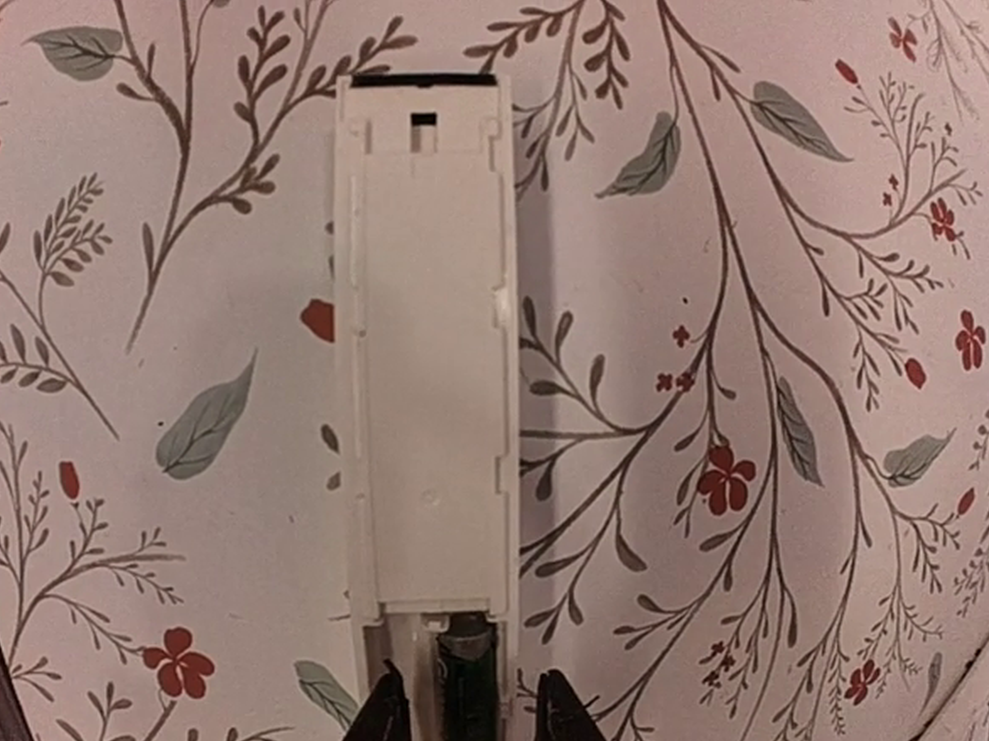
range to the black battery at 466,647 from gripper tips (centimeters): 0.9
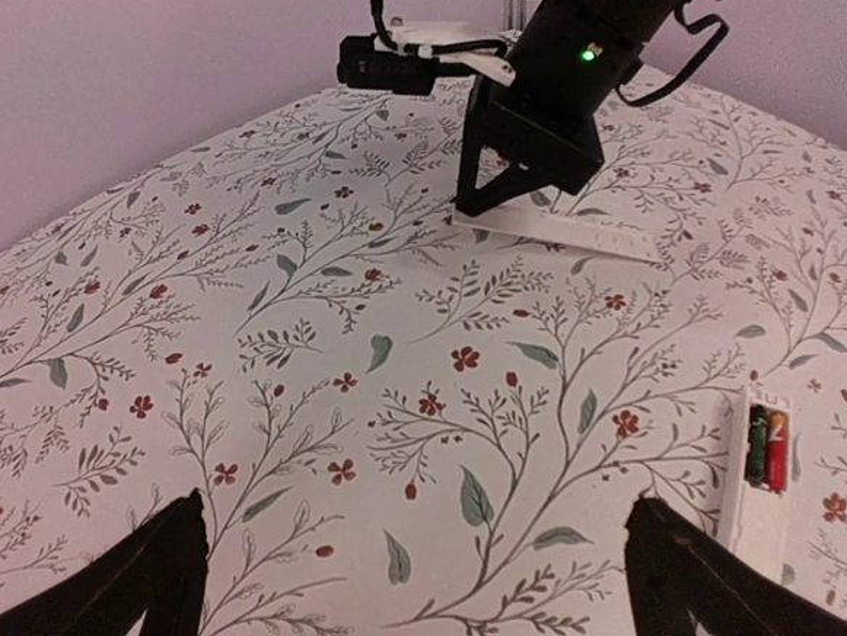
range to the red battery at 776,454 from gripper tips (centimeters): 19.8
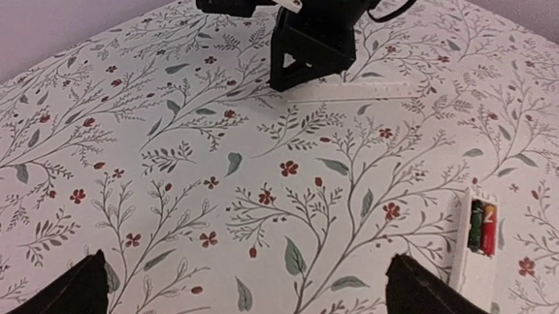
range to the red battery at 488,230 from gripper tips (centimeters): 20.8
